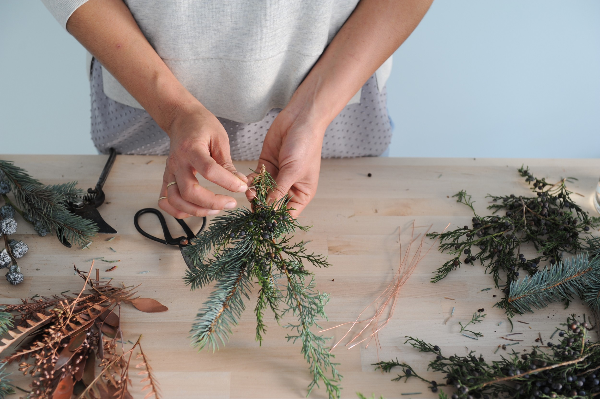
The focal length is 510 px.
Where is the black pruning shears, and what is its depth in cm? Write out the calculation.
Location: (92, 202)
Edges: (69, 247), (114, 149)
Span in pixels = sqrt((114 - 69)^2 + (247 - 149)^2) = 108 px
Real span ≈ 15.5 cm
Depth = focal length * real span / span in pixels = 510 * 15.5 / 108 = 73.2 cm
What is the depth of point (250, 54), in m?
0.731
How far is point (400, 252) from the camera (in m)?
0.701
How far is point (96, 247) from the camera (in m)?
0.695
